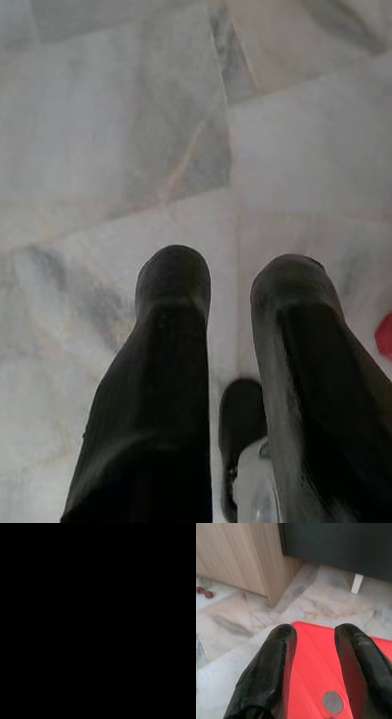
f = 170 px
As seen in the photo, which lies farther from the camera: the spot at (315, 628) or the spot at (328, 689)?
the spot at (315, 628)
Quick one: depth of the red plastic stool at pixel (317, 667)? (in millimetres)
273 mm
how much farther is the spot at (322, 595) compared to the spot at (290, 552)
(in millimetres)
153 mm
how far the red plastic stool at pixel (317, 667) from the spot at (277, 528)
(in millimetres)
597 mm
